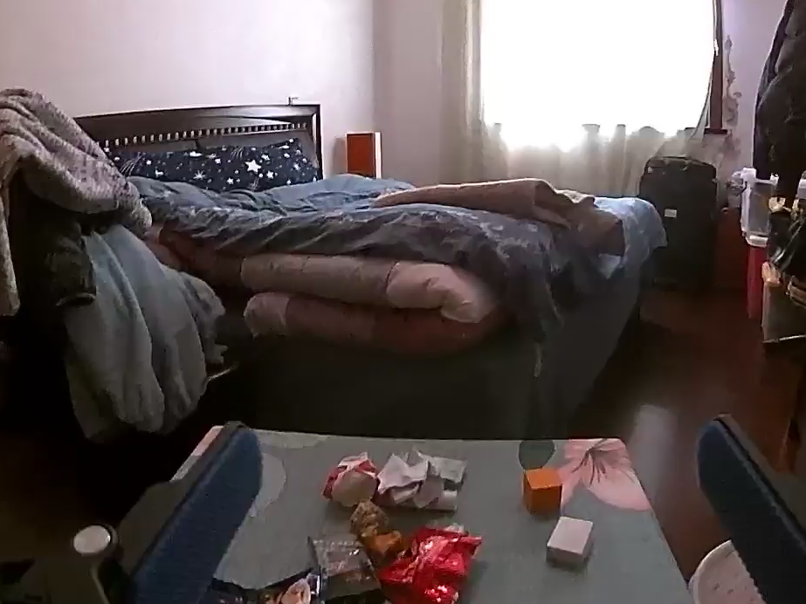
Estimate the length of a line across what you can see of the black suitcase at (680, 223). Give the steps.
Real span ≈ 74.8 cm
Endpoints: (680, 157), (680, 289)
Span in the image = 289 - 157 = 132 px
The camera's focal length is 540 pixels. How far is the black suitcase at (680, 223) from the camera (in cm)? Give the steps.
Depth = focal length * real span / span in the image = 540 * 74.8 / 132 = 306.0 cm
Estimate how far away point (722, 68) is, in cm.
285.6
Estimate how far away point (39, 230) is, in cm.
66.5
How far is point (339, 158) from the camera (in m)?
3.558
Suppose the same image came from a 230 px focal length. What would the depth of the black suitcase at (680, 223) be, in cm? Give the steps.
Depth = focal length * real span / span in the image = 230 * 74.8 / 132 = 130.3 cm
